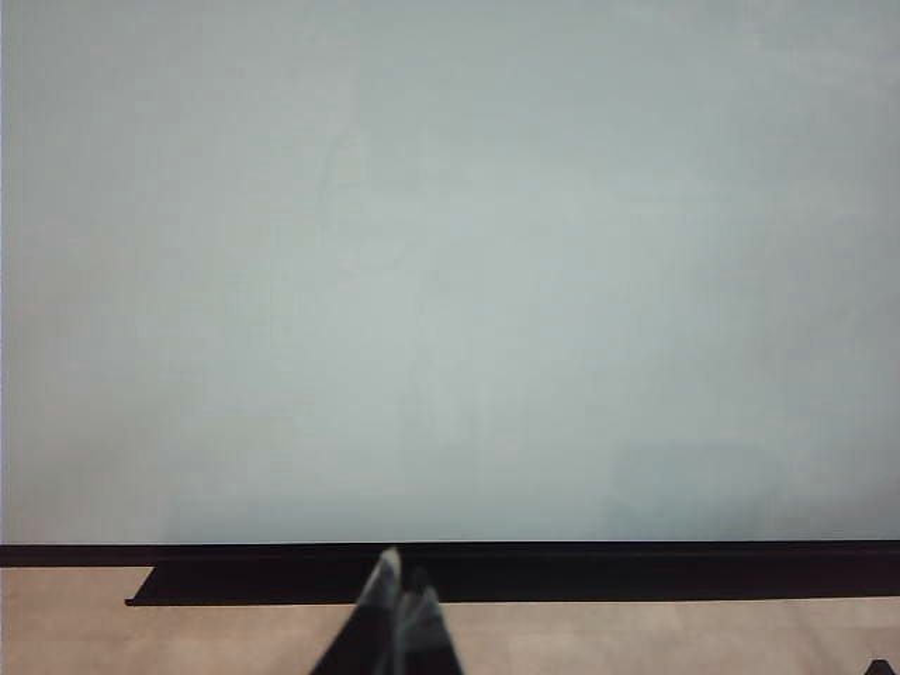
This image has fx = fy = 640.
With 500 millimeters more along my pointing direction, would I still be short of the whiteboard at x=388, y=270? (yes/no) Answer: No.
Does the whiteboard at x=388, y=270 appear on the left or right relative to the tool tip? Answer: Confirmed: left.
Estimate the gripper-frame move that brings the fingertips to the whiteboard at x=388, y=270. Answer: Shift 49 millimeters to the left, 105 millimeters down and 372 millimeters forward.
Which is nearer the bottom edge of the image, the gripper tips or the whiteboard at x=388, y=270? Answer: The gripper tips are nearer the bottom of the image than the whiteboard at x=388, y=270.
